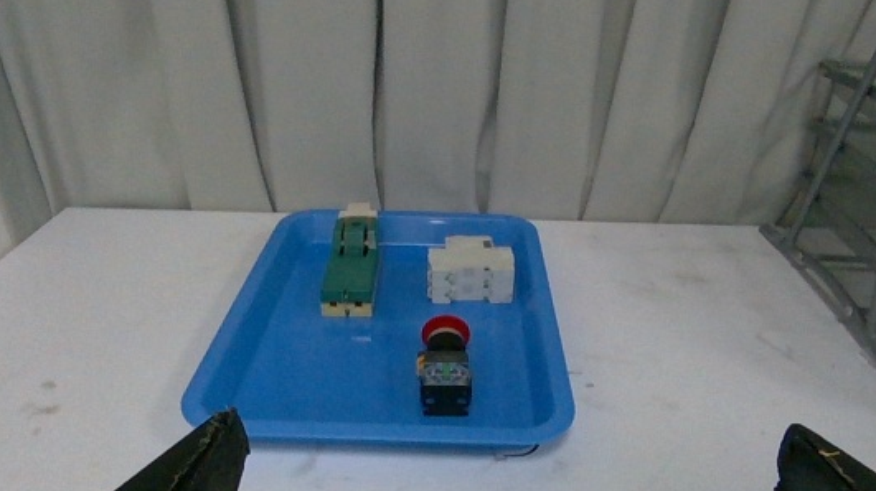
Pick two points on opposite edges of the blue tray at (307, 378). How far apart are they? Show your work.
Actual span: about 25.9 cm
Edge pixels: (222, 322), (557, 334)
Span in the image = sqrt((557 - 222)^2 + (334 - 322)^2) = 335 px
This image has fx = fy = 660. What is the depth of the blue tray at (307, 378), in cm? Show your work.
Distance = focal length * actual span / span in the image = 660 * 25.9 / 335 = 51.0 cm
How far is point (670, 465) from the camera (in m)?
0.437
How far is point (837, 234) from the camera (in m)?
0.623
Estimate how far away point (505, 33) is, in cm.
61.4
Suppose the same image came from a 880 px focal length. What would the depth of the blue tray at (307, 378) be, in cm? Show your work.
Distance = focal length * actual span / span in the image = 880 * 25.9 / 335 = 68.0 cm
